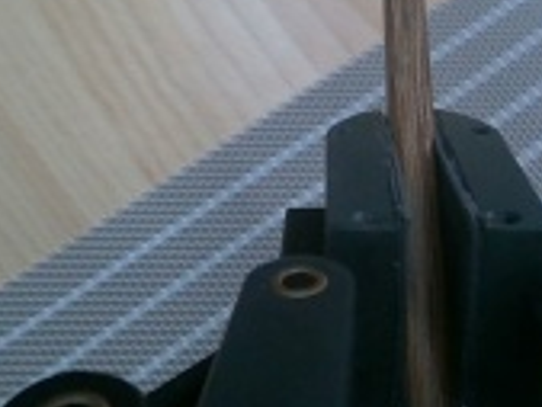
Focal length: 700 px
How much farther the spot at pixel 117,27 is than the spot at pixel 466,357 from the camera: 123 mm.
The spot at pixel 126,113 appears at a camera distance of 193 mm.
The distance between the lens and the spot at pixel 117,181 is 188 mm.
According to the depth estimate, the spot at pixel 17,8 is 205 mm from the camera.
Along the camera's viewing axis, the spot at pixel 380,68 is 191 mm out.
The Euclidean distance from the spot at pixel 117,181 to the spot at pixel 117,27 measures 47 mm.
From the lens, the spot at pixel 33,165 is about 191 mm away.
